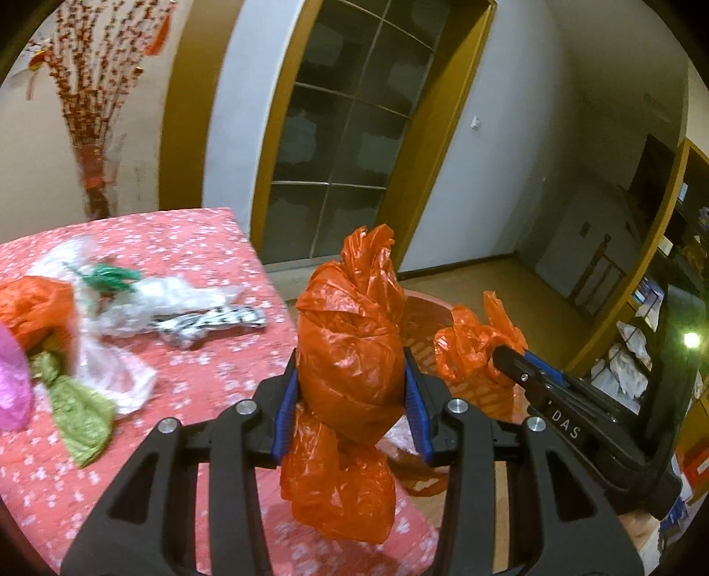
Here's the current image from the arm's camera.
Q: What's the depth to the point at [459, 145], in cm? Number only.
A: 139.4
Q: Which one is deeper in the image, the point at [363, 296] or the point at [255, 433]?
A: point at [363, 296]
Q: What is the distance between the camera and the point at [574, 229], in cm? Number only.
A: 311.4
